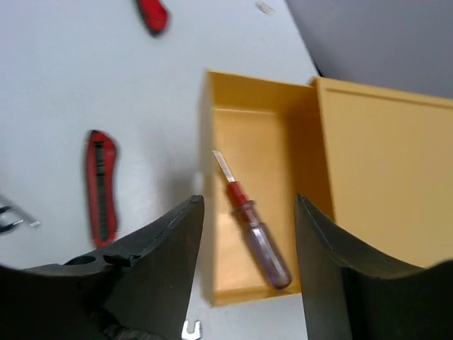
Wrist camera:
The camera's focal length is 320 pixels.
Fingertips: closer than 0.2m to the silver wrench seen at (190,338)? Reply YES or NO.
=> NO
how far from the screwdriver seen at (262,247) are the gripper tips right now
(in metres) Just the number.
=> 0.141
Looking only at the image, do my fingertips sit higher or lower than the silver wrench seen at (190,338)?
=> higher
